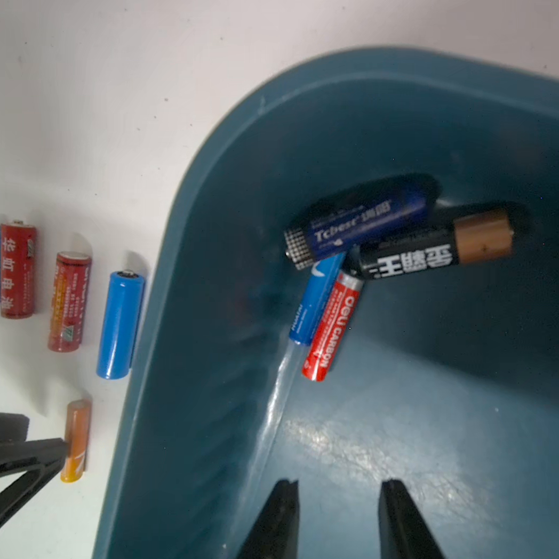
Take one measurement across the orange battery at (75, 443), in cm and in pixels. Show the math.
Real size: about 4.5 cm
Edge pixels: (71, 481), (80, 400)
Size in the image = sqrt((80 - 71)^2 + (481 - 400)^2) = 81 px
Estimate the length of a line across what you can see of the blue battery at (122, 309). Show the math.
Real size: about 5.3 cm
Edge pixels: (112, 379), (129, 270)
Size in the image = sqrt((129 - 112)^2 + (379 - 270)^2) = 110 px
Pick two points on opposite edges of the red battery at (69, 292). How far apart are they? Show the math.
Real size: about 4.9 cm
Edge pixels: (62, 352), (74, 252)
Size in the image = sqrt((74 - 62)^2 + (352 - 252)^2) = 101 px
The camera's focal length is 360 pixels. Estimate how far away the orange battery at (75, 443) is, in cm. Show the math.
Depth = focal length * real size / size in the image = 360 * 4.5 / 81 = 20.0 cm
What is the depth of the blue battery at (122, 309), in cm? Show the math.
Depth = focal length * real size / size in the image = 360 * 5.3 / 110 = 17.3 cm
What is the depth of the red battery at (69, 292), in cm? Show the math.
Depth = focal length * real size / size in the image = 360 * 4.9 / 101 = 17.5 cm
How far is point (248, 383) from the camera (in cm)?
14.9
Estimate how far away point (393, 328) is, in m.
0.136
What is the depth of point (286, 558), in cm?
8.4
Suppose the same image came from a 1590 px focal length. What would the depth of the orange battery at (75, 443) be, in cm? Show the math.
Depth = focal length * real size / size in the image = 1590 * 4.5 / 81 = 88.3 cm
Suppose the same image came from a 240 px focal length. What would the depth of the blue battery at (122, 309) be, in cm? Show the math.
Depth = focal length * real size / size in the image = 240 * 5.3 / 110 = 11.6 cm
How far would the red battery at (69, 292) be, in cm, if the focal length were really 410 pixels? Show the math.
Depth = focal length * real size / size in the image = 410 * 4.9 / 101 = 19.9 cm
